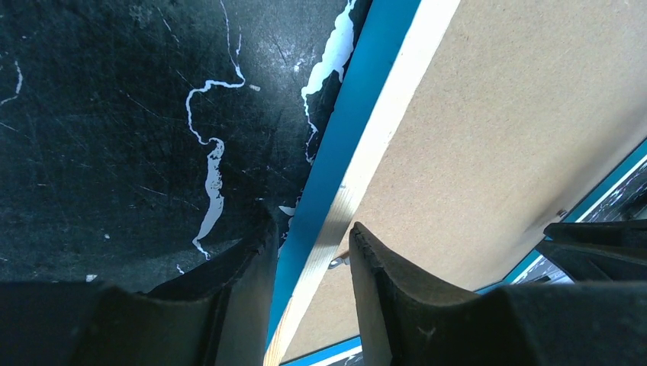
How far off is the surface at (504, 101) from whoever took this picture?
15.1 centimeters.
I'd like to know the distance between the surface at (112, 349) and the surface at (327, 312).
20.0 centimeters.
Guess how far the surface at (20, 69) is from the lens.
7.3 centimeters.
